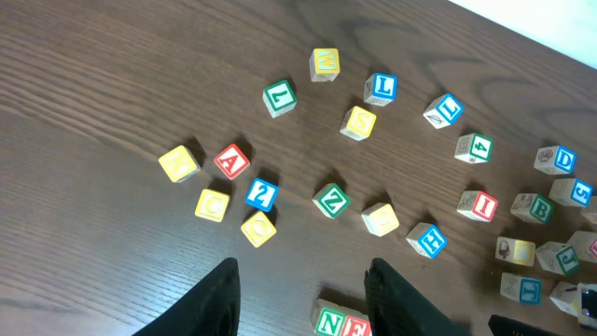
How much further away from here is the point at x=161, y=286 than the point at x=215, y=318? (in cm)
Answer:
The point at x=161, y=286 is farther by 27.2 cm.
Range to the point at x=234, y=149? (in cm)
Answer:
I'd say 33.7 cm.
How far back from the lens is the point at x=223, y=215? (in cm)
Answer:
Close to 33.0 cm.
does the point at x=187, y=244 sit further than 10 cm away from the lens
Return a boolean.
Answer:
true
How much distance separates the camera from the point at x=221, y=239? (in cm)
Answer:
Approximately 35.7 cm.
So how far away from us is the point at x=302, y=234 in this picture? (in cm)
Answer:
Maybe 37.3 cm.
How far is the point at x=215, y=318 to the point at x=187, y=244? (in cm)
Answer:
30.5 cm or so.
